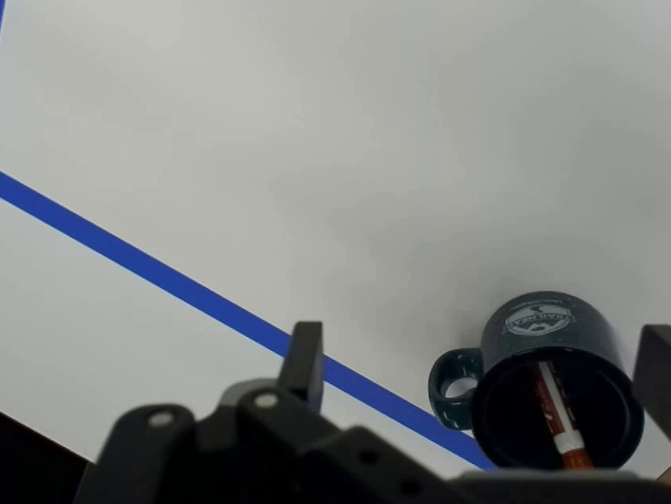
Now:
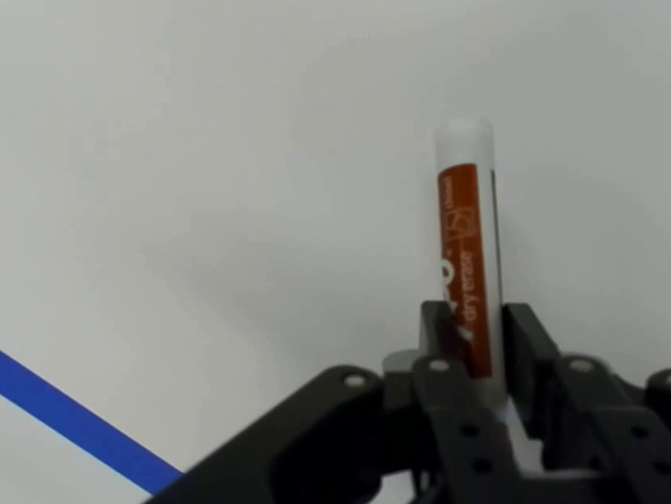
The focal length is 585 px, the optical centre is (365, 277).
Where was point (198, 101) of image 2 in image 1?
[202, 58]
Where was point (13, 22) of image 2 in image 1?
[89, 29]
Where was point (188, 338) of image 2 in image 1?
[225, 215]
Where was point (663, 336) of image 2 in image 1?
[527, 168]
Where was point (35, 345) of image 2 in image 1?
[137, 234]
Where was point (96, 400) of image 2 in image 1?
[178, 265]
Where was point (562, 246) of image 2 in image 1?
[445, 115]
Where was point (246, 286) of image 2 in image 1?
[253, 175]
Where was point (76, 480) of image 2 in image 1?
[176, 321]
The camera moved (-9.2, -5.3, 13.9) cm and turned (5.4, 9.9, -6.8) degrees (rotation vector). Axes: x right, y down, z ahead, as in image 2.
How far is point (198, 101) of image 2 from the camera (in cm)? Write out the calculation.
Match in image 1: (202, 58)
Lens distortion: small
With the camera's turn undone = (202, 58) rotated by (-5.4, -9.9, 6.8) degrees = (120, 84)
Parallax in x = 120 - 198 = -78 px
Pixels from centre = 120 - 365 = -245 px
Depth = (focal length * move right - pixels from centre * move ahead) / parallax = (585 * (-9.2) - (-245) * 13.9) / (-78) = (-5382 - (-3405.5)) / (-78) = -1976.5 / (-78) = 25.3 cm
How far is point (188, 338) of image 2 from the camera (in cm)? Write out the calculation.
Match in image 1: (225, 215)
Lens distortion: small
With the camera's turn undone = (225, 215) rotated by (-5.4, -9.9, 6.8) degrees = (120, 245)
Parallax in y = 245 - 338 = -93 px
Pixels from centre = 245 - 277 = -32 px
Depth = (focal length * move down - pixels from centre * move ahead) / parallax = (585 * (-5.3) - (-32) * 13.9) / (-93) = (-3100.5 - (-444.8)) / (-93) = -2655.7 / (-93) = 28.6 cm
